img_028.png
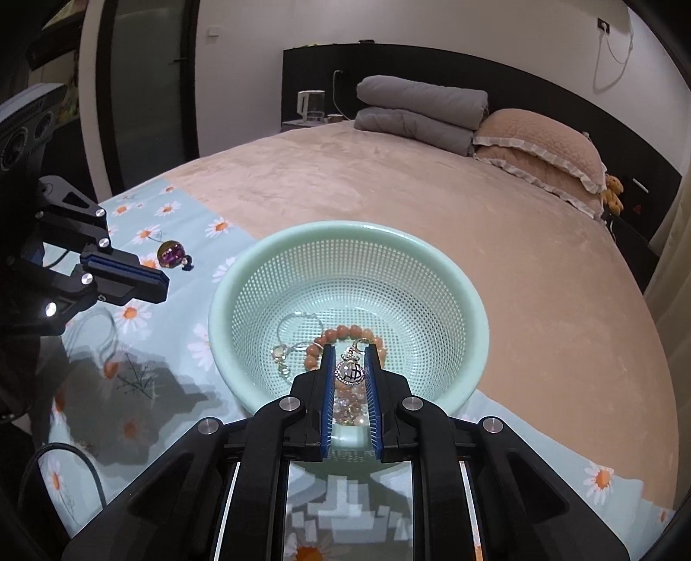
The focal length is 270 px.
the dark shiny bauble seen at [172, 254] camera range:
31 cm
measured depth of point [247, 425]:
7 cm
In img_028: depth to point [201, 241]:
35 cm
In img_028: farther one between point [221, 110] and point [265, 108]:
point [265, 108]
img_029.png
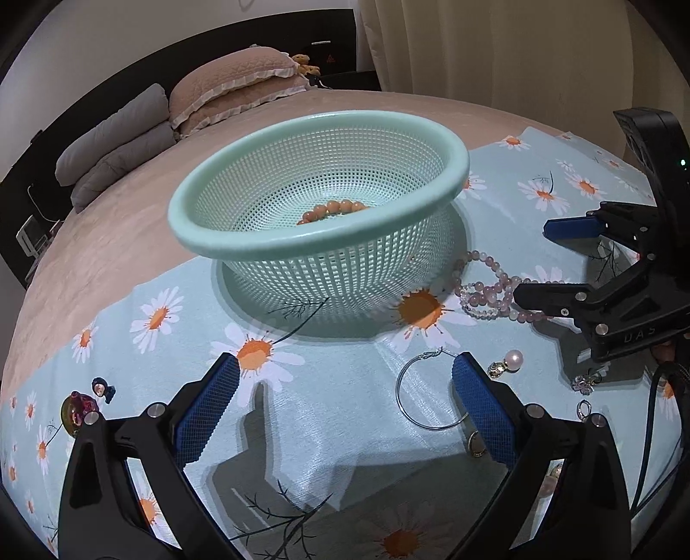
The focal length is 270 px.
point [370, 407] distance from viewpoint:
12 cm
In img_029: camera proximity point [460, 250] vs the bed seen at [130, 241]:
point [460, 250]
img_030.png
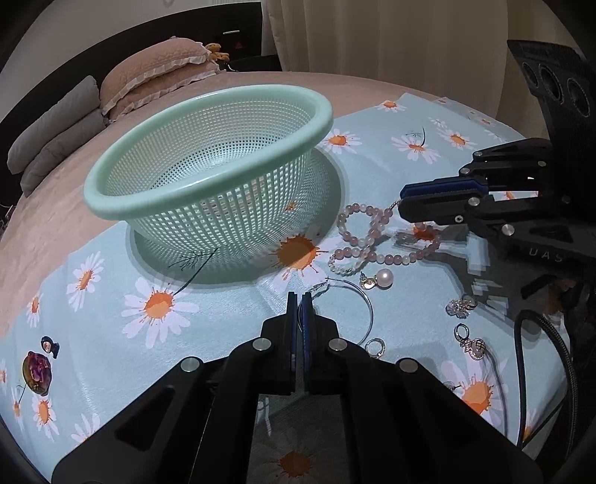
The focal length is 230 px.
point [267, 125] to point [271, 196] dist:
14 cm
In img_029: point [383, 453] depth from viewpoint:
10 cm
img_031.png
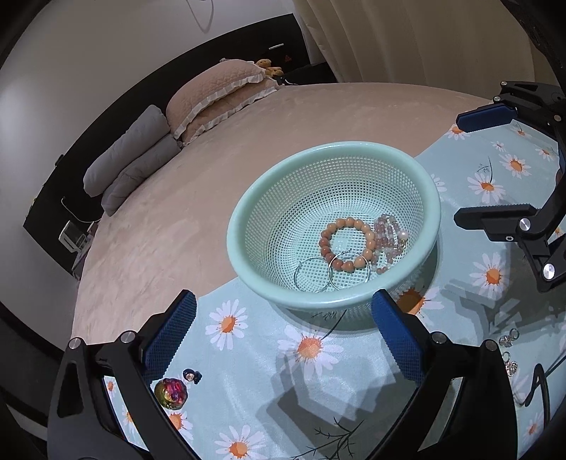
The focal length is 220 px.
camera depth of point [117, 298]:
38 cm
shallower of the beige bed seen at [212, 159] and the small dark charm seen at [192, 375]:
the small dark charm
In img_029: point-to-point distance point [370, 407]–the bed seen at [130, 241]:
37 cm
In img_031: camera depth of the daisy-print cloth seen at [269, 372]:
18 cm
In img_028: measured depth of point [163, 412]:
17 cm
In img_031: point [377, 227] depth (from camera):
23 cm
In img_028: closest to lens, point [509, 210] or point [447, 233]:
point [447, 233]
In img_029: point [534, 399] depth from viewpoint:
10 cm
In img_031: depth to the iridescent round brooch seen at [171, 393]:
18 cm
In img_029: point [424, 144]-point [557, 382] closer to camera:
point [557, 382]
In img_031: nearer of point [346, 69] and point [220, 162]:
point [220, 162]
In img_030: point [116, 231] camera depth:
18 cm
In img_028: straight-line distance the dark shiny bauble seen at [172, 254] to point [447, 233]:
43 cm
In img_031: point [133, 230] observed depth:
59 cm
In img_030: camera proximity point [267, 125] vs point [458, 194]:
point [458, 194]
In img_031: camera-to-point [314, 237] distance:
27 cm
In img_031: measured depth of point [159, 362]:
7 cm
